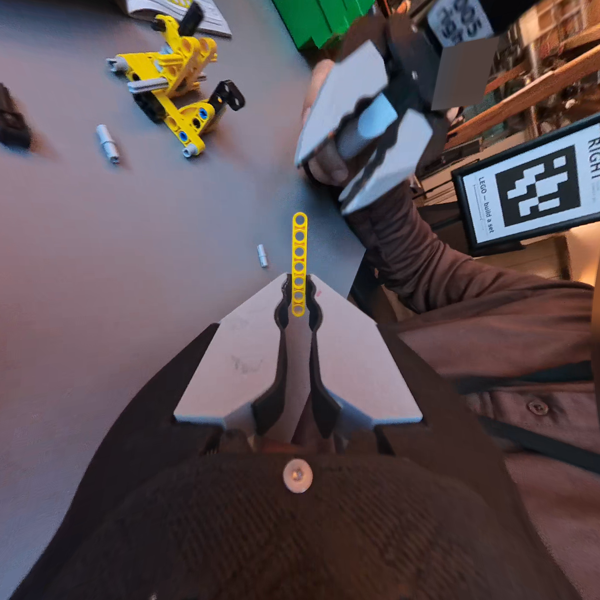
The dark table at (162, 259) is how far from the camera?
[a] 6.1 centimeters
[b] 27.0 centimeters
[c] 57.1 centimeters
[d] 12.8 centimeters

[d]

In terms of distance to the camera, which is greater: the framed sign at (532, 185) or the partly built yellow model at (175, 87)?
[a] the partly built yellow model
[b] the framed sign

[b]

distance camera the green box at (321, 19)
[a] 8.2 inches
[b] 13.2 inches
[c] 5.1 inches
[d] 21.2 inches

[b]

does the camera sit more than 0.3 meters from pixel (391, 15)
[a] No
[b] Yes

[a]

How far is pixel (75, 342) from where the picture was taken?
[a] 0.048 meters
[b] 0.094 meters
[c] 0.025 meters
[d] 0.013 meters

[b]

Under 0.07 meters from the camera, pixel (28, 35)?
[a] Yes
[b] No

[b]

